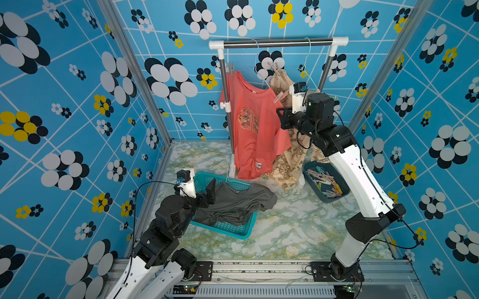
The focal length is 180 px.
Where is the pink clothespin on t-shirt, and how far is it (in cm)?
(278, 70), 82.1 cm
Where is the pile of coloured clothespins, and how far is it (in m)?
(324, 181), 1.015 m
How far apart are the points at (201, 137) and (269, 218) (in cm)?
70.3
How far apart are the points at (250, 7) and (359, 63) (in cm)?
57.2
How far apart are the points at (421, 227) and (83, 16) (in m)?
1.46
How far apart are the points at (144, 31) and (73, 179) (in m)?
0.65
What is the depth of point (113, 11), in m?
0.71
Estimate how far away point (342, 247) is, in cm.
61.4
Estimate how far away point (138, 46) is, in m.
0.83
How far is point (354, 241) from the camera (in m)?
0.54
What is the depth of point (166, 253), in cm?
46.2
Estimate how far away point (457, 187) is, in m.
0.59
